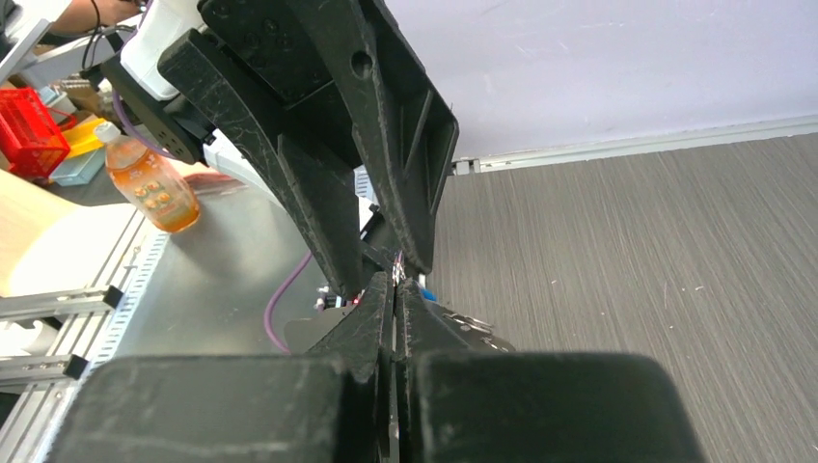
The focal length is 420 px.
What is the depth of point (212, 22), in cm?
15.6
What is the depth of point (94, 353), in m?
0.618
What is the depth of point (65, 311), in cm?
67.0
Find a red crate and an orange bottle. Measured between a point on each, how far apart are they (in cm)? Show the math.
Red crate: pixel (35, 149), depth ≈ 230.6 cm
Orange bottle: pixel (146, 177), depth ≈ 65.2 cm
Offset across the image ≈ 170.2 cm
Depth offset = 230.6 - 65.2 = 165.4 cm
Straight-line distance = √(offset across the image² + depth offset²) = √(170.2² + 165.4²) = 237.3 cm
